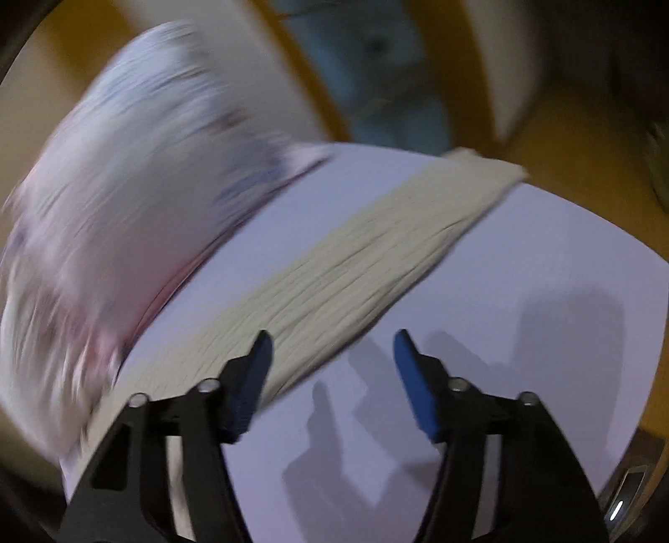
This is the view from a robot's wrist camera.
distance from camera to pixel (213, 471) - 44 millimeters
farther of the sheet at (522, 313) and pixel (480, 299) - pixel (480, 299)
depth at pixel (267, 225) - 312 millimeters
point-to-point distance pixel (321, 257)–the sheet at (522, 313) - 171 millimeters
lens-to-pixel (321, 257) distance - 232 millimeters
pixel (307, 230) camera distance - 266 millimeters
